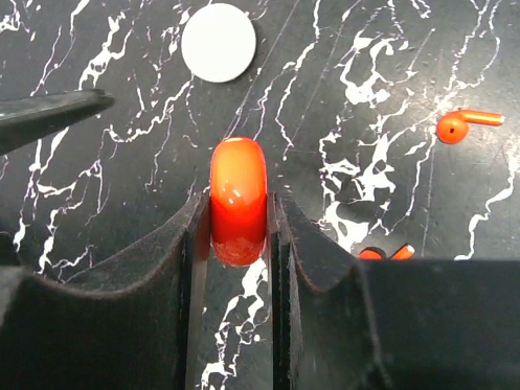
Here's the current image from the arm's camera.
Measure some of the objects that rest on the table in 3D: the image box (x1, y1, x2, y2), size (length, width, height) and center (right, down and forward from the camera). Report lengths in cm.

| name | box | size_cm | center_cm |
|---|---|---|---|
| white round disc | [181, 3, 256, 83] | [4.8, 4.7, 1.7] | [-2.5, -9.6, 25.9] |

